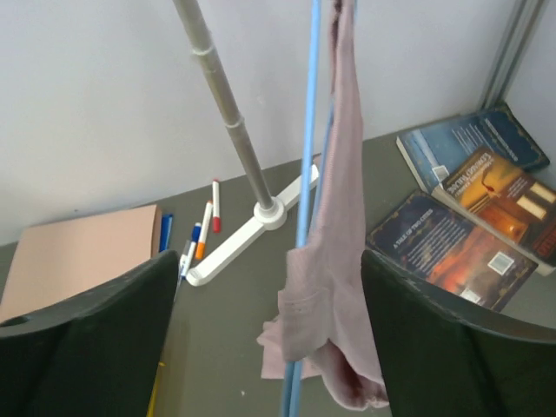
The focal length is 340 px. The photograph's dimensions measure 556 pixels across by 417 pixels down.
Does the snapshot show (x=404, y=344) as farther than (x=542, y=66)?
No

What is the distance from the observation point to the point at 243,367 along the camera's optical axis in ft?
1.672

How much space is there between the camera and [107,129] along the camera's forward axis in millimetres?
557

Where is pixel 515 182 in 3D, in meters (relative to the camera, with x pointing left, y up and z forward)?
(-0.388, 0.048, 0.549)

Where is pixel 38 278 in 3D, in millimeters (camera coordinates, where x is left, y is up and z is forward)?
(457, -128, 643)

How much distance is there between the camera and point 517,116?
0.619 meters

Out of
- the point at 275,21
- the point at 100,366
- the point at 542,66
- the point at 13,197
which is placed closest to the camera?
the point at 100,366

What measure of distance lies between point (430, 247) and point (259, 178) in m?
0.286

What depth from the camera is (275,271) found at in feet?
1.911

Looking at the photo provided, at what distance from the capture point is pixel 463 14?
510 mm

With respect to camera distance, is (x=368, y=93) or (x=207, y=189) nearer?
(x=368, y=93)

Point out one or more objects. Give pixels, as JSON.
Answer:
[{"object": "light-blue wire hanger", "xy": [304, 174]}]

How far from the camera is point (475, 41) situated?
55.2 centimetres

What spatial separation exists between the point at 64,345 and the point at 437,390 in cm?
8.4

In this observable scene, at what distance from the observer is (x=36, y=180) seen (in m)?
0.616

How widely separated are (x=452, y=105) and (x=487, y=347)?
2.324 feet

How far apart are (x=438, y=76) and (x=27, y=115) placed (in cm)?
67.4

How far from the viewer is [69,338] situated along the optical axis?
70mm
